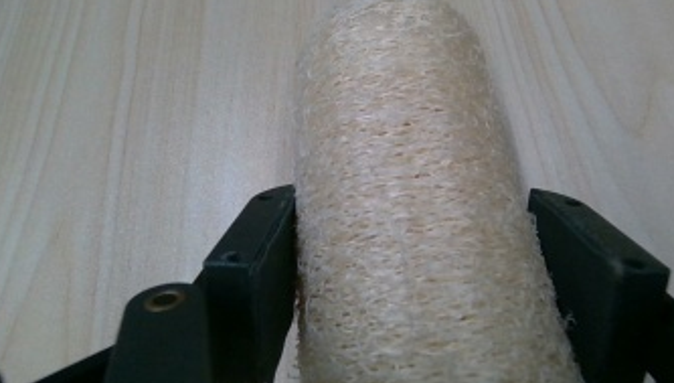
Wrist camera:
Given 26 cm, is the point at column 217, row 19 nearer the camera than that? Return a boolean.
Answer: true
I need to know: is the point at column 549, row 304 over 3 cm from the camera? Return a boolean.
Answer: true
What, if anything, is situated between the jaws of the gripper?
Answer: A beige, rough-textured cylindrical object
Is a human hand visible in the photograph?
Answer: No, there is no human hand visible in the photograph.
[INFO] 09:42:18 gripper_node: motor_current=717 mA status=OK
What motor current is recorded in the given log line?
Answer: The recorded motor current is 717 mA.
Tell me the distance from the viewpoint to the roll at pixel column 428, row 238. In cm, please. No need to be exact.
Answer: 7
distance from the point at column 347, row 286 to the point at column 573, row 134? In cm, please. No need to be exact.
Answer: 9
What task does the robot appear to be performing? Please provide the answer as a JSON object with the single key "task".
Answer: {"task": "grasping an object on a surface"}
